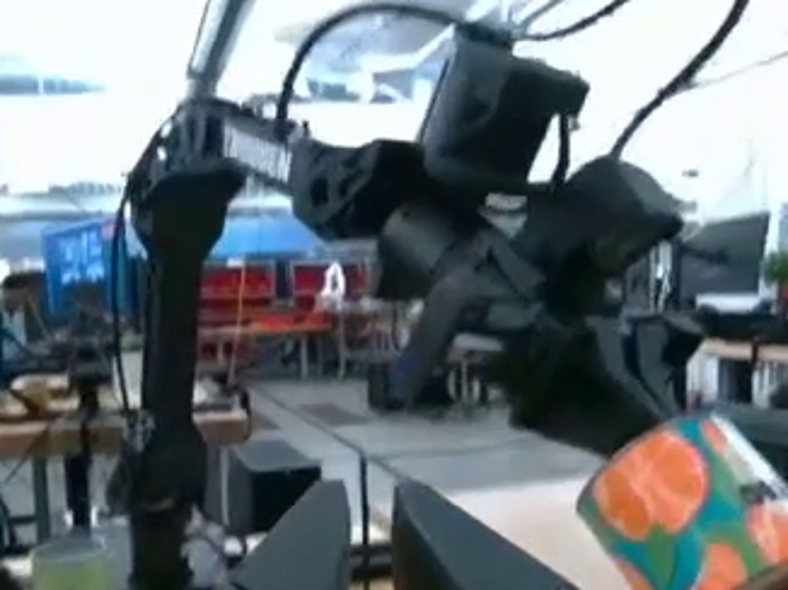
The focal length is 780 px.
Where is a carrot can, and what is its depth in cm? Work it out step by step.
Location: (711, 535)
Edge pixels: (626, 581), (776, 476)
Size in pixels = sqrt((776 - 626)^2 + (581 - 476)^2) = 183 px
Actual size: about 6.0 cm
Distance from the camera = focal length * actual size / size in pixels = 780 * 6.0 / 183 = 25.6 cm
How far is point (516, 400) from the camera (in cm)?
34.8
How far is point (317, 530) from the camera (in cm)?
8.9
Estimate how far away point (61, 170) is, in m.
4.99
